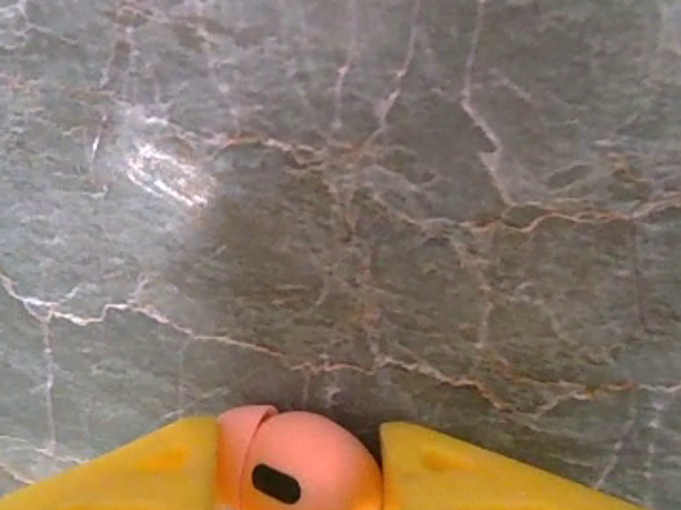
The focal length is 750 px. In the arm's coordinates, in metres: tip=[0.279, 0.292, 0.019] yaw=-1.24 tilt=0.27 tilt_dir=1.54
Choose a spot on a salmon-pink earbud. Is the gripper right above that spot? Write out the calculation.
Salmon-pink earbud: pixel (295, 474)
Going straight down, the gripper lands at: (309, 458)
Offset right in the image ≈ 0.001 m
Offset up in the image ≈ 0.005 m, ignoring height (the point only appears below the landing spot because of the viewpoint)
Image right, in the arm's axes = (cos(yaw), sin(yaw)) = (cos(-1.24), sin(-1.24)) = (0.325, -0.946)
Image up, in the arm's axes = (-sin(yaw), cos(yaw)) = (0.946, 0.325)
Move = offset right * image right + offset up * image up = 0.001 * (0.325, -0.946) + 0.005 * (0.946, 0.325) = (0.005, 0.001) m
New position = tip + move = (0.279, 0.292) + (0.005, 0.001) = (0.284, 0.293) m
Length of the move = sqrt(0.005^2 + 0.001^2) = 0.005 m
Lined up (within 0.02 m)? 0.005 < 0.02, so yes
